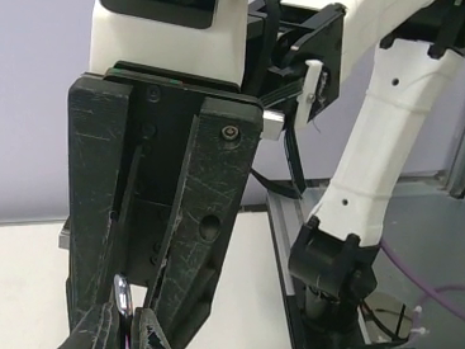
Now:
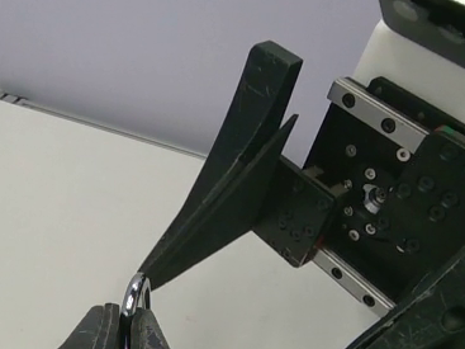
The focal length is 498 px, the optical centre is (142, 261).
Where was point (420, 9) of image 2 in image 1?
moved
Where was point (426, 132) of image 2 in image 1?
moved
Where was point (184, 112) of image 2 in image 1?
[54, 186]
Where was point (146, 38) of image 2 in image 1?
out of view
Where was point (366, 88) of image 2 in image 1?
moved
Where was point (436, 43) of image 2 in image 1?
moved
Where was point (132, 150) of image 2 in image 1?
[19, 235]
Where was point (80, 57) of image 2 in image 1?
out of view
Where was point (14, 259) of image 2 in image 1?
out of view
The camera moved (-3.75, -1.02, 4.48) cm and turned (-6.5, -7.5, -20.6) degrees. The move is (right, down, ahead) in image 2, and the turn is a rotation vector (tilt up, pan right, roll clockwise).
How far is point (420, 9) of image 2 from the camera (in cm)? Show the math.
In image 1: it moved, so can't triangulate
Depth by eye ≈ 15.8 cm
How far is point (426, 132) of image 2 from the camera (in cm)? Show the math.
In image 1: it moved, so can't triangulate
Depth by eye ≈ 18.3 cm
